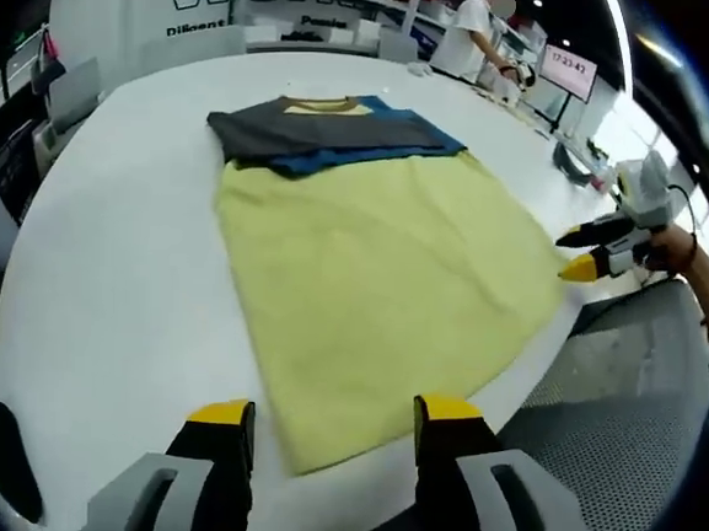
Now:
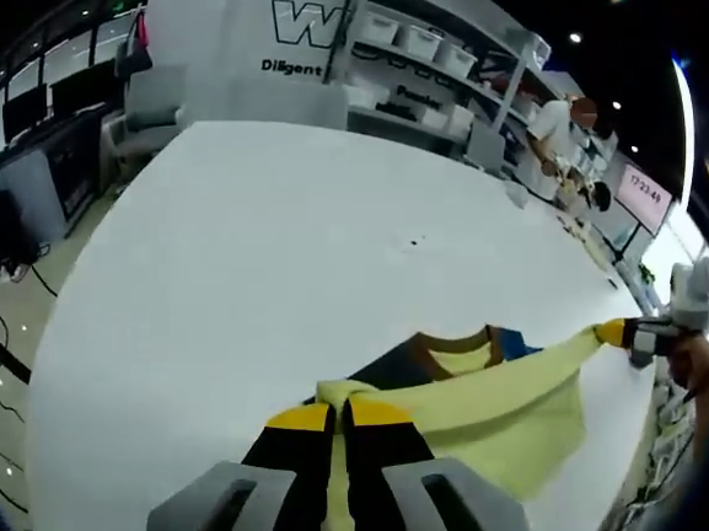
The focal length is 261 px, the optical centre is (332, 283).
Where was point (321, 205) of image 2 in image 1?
[218, 84]
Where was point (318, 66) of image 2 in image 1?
[221, 19]
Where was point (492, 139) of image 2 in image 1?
[402, 42]
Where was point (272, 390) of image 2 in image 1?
[180, 143]
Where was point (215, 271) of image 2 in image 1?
[147, 123]
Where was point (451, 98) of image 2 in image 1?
[357, 16]
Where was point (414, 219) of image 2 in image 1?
[294, 77]
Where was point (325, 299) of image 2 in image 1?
[217, 110]
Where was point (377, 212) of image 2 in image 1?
[262, 78]
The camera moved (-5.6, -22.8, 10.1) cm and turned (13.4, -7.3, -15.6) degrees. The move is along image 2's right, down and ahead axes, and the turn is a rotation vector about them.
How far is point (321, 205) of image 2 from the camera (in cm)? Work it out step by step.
In image 1: (218, 84)
Lens distortion: too large to triangulate
Depth ≈ 39.0 cm
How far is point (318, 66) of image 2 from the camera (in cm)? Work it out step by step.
In image 1: (221, 19)
Lens distortion: too large to triangulate
Depth ≈ 169.7 cm
